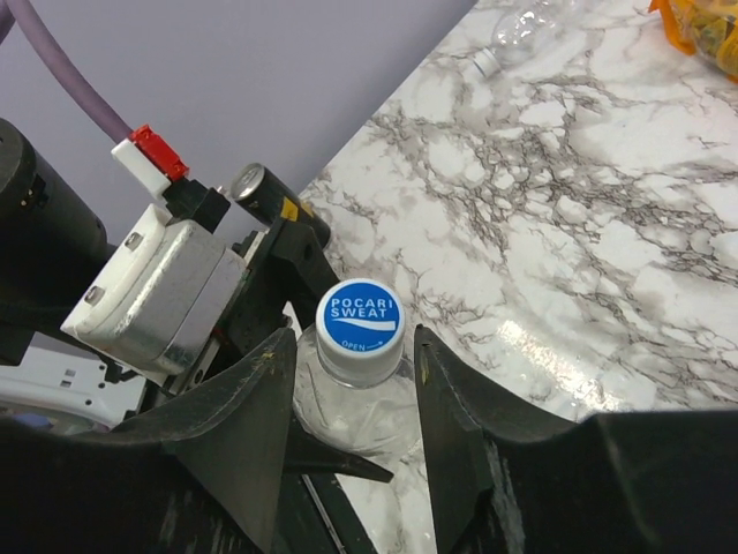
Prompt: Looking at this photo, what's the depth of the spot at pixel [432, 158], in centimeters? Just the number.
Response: 60.1

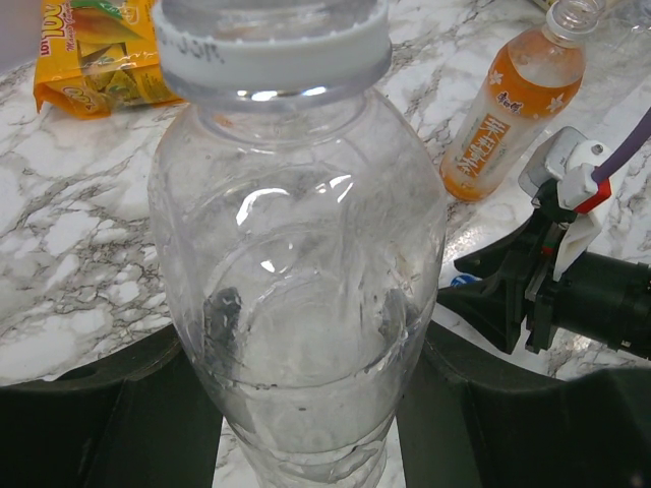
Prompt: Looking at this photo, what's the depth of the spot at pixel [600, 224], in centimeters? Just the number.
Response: 20.9

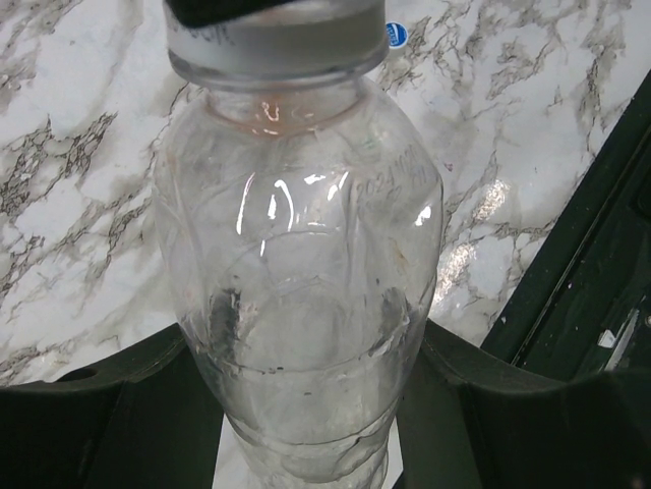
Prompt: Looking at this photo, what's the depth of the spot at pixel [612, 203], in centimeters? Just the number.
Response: 36.9

